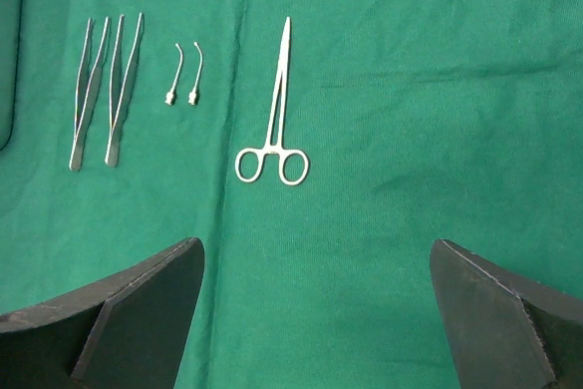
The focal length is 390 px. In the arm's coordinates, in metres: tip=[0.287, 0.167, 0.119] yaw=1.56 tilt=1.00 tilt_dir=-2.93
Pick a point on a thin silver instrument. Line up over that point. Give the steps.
Thin silver instrument: pixel (269, 148)
Where the gripper would land: (369, 236)
Offset right in the image ≈ -0.073 m
Offset up in the image ≈ 0.063 m
Image right, in the arm's axes = (cos(yaw), sin(yaw)) = (cos(1.56), sin(1.56)) = (0.011, 1.000)
Image up, in the arm's axes = (-sin(yaw), cos(yaw)) = (-1.000, 0.011)
Move = offset right × image right + offset up × image up = -0.073 × (0.011, 1.000) + 0.063 × (-1.000, 0.011) = (-0.064, -0.072) m
Target = tip + move = (0.287, 0.167) + (-0.064, -0.072) = (0.223, 0.095) m
Distance to move = √((-0.064)² + (-0.072)²) = 0.096 m
Lined up before moving (within 0.02 m)? 0.096 ≥ 0.02, so no
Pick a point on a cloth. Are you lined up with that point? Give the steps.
Cloth: pixel (463, 93)
Where the gripper would land: (369, 236)
Offset right in the image ≈ 0.062 m
Offset up in the image ≈ 0.093 m
Image right, in the arm's axes = (cos(yaw), sin(yaw)) = (cos(1.56), sin(1.56)) = (0.011, 1.000)
Image up, in the arm's axes = (-sin(yaw), cos(yaw)) = (-1.000, 0.011)
Move = offset right × image right + offset up × image up = 0.062 × (0.011, 1.000) + 0.093 × (-1.000, 0.011) = (-0.092, 0.063) m
Target = tip + move = (0.287, 0.167) + (-0.092, 0.063) = (0.195, 0.230) m
Distance to move = √((-0.092)² + 0.063²) = 0.112 m
Lined up (within 0.02 m)? 0.112 ≥ 0.02, so no
